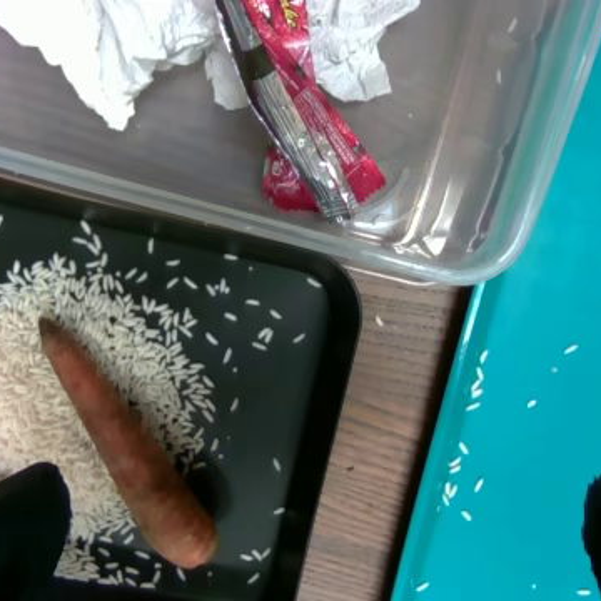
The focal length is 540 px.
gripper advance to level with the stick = 109 millimeters
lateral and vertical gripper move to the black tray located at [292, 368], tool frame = 17 millimeters left, then 67 millimeters down
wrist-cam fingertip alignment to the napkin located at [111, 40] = 80 millimeters left, then 71 millimeters up
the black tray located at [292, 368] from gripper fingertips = 160 millimeters
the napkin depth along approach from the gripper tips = 149 millimeters
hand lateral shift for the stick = 86 millimeters left
